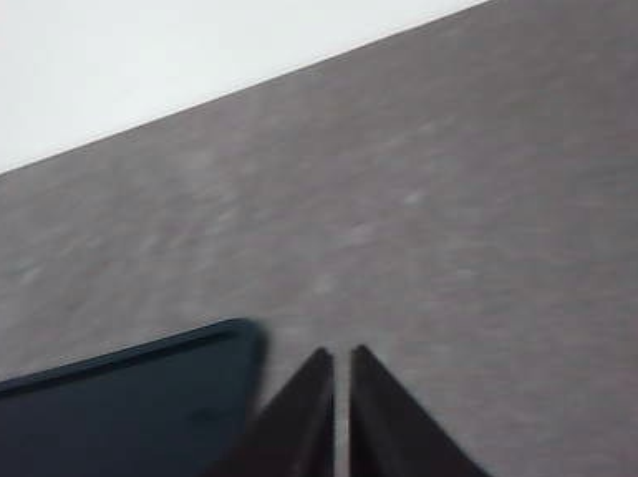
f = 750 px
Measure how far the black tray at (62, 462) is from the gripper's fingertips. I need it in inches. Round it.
The separation between the fingertips and the black tray at (62, 462) measures 14 inches.
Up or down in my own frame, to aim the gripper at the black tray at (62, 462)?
In the gripper frame, pointing straight at the black tray at (62, 462) requires the gripper to move down.
